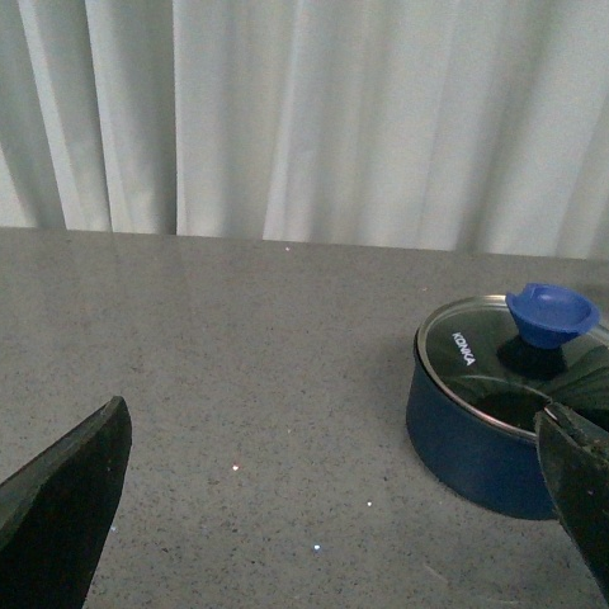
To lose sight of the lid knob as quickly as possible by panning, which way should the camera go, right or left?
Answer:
left
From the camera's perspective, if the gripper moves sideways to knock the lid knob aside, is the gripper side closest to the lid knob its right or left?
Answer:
right
